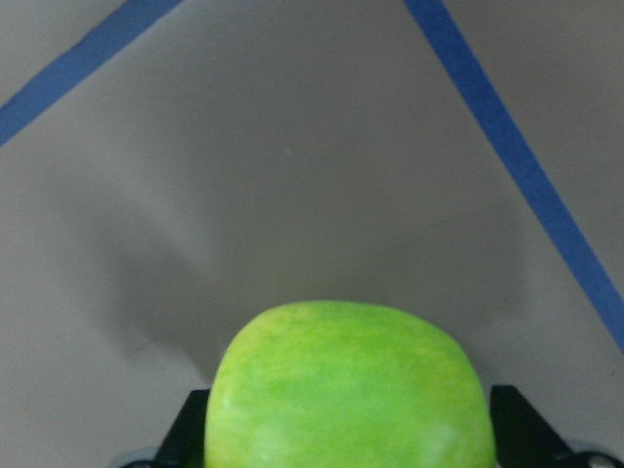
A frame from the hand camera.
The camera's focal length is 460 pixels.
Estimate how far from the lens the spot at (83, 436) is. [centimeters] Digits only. 18.8
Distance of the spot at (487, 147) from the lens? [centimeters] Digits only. 16.0
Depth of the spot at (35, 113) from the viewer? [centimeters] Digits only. 15.1
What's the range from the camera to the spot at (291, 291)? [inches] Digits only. 6.8
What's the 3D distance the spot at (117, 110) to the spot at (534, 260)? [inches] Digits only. 6.2
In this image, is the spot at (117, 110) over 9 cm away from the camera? yep
